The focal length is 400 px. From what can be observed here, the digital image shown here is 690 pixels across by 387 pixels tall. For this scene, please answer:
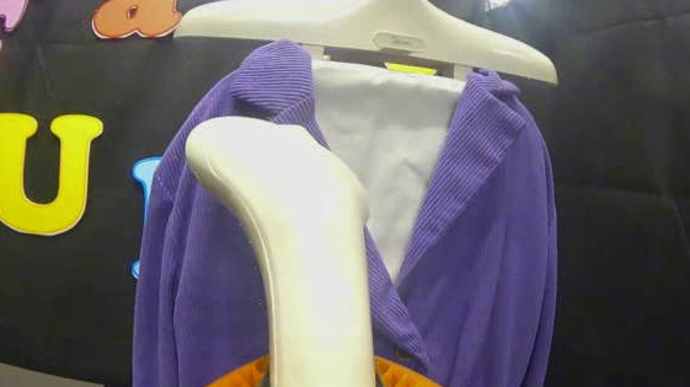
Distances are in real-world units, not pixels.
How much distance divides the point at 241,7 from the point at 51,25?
30.86 inches

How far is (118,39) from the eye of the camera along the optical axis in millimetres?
769

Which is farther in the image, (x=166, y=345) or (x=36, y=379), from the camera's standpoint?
(x=36, y=379)

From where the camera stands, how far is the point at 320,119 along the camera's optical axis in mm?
299

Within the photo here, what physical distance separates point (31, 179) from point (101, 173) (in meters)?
0.18

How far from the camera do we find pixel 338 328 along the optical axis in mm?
112

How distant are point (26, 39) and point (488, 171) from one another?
104.0cm

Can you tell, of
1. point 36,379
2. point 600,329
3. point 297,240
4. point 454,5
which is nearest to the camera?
point 297,240

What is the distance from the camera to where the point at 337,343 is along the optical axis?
0.358 ft

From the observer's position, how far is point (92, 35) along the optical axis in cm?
74.6

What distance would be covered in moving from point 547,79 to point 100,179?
2.790 ft

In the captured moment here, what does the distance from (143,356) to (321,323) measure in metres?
0.26

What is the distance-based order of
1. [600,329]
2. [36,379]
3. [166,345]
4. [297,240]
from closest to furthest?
[297,240]
[166,345]
[36,379]
[600,329]

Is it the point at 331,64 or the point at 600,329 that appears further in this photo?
the point at 600,329

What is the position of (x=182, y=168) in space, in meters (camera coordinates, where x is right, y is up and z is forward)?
(-0.121, 0.021, 0.283)

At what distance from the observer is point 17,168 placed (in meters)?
0.69

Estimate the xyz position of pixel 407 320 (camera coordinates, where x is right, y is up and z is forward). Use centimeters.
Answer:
(4.9, -11.2, 29.5)

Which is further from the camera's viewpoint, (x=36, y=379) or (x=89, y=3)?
(x=89, y=3)

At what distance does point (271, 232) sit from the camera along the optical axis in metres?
0.13

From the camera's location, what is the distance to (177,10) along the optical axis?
807 mm

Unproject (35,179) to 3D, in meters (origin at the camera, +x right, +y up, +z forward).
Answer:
(-0.691, 0.030, 0.709)

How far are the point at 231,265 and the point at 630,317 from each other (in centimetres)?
70.7

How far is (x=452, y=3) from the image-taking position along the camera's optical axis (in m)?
1.05
